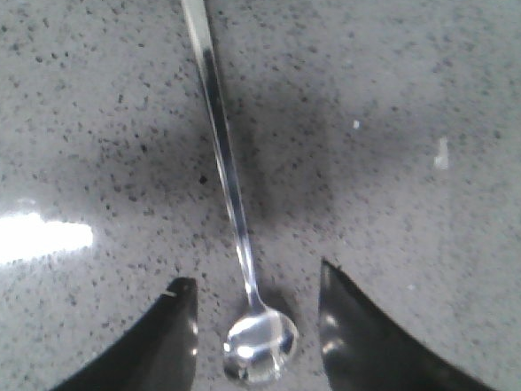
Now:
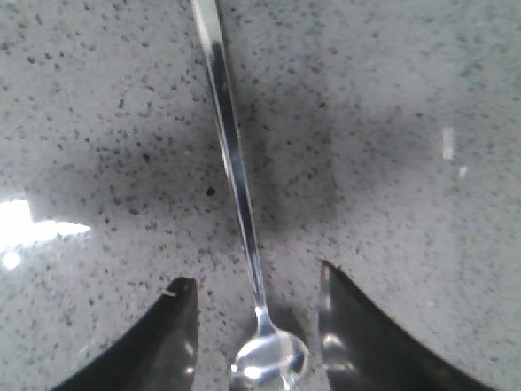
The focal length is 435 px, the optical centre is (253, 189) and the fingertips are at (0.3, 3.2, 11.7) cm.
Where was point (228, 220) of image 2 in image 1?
[220, 206]
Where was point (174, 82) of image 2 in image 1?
[168, 78]
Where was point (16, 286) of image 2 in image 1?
[25, 268]
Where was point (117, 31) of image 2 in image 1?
[116, 33]
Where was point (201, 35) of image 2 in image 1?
[191, 35]
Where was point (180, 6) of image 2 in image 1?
[173, 10]
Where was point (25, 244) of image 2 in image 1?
[34, 228]
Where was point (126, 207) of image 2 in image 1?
[125, 194]
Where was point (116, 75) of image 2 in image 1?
[115, 73]
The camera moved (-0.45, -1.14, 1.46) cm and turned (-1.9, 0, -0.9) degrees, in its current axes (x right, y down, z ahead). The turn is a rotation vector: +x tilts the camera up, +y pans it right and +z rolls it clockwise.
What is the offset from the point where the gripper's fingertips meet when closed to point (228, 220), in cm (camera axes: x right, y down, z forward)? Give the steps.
Match in image 1: (220, 206)
Lens distortion: small
With the camera's turn undone = (220, 206) rotated by (1.9, 0, 0.9) degrees = (220, 191)
Shift in y = 191 - 220 = -29 px
Pixels from centre = 191 - 189 = 2 px
Depth = (focal length * move down - pixels from centre * move ahead) / shift = (435 * (-1.14) - 2 * 1.46) / (-29) = (-495.9 - 2.92) / (-29) = -498.82 / (-29) = 17.2 cm
Right of the camera = (x - centre x) * depth / focal length = (228 - 253) * 17.2 / 435 = -1.0 cm
Down from the camera = (y - centre y) * depth / focal length = (220 - 189) * 17.2 / 435 = 1.2 cm
Offset = (right, down, depth) - fingertips = (-1.0, 1.2, 17.2) - (0.3, 3.2, 11.7) = (-1.3, -2.0, 5.5) cm
If I closed now, would that point be between the fingertips? no
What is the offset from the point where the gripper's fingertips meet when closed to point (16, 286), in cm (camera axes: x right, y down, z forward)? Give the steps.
Match in image 1: (25, 268)
Lens distortion: small
With the camera's turn undone = (25, 268) rotated by (1.9, 0, 0.9) degrees = (25, 250)
Shift in y = 250 - 286 = -36 px
Pixels from centre = 250 - 189 = 61 px
Depth = (focal length * move down - pixels from centre * move ahead) / shift = (435 * (-1.14) - 61 * 1.46) / (-36) = (-495.9 - 89.06) / (-36) = -584.96 / (-36) = 16.2 cm
Right of the camera = (x - centre x) * depth / focal length = (16 - 253) * 16.2 / 435 = -8.8 cm
Down from the camera = (y - centre y) * depth / focal length = (286 - 189) * 16.2 / 435 = 3.6 cm
Offset = (right, down, depth) - fingertips = (-8.8, 3.6, 16.2) - (0.3, 3.2, 11.7) = (-9.1, 0.4, 4.5) cm
If I closed now, would that point be between the fingertips? no
